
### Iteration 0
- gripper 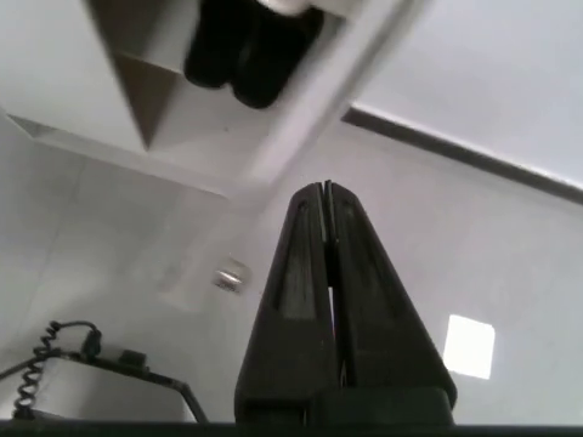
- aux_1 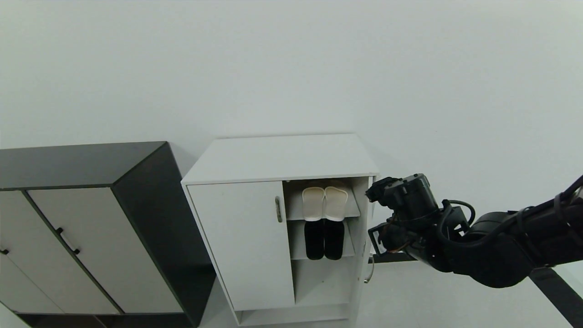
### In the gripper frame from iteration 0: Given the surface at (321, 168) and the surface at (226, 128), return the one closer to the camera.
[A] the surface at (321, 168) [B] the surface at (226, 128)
B

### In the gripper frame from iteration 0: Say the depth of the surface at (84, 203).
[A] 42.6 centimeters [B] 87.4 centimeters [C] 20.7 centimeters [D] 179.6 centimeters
B


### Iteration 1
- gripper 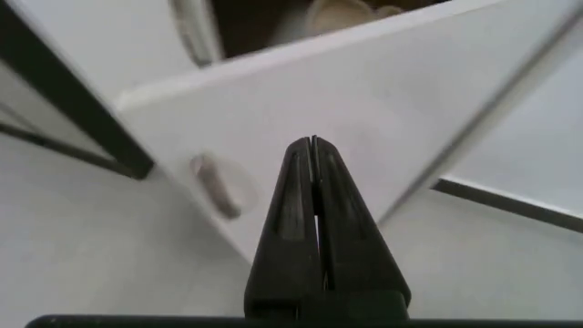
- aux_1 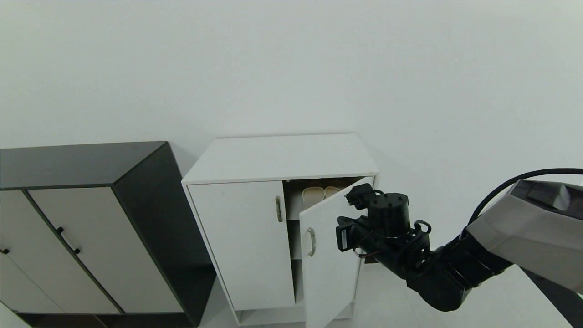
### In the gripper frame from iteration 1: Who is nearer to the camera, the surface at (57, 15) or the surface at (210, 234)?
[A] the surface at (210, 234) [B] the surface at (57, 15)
B

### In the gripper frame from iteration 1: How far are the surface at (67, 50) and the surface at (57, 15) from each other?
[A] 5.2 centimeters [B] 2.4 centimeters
A

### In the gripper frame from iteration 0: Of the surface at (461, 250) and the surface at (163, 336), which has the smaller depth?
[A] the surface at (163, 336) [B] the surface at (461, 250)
A

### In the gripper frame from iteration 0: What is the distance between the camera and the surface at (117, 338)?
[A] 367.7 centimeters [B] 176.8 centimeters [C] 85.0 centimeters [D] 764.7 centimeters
C

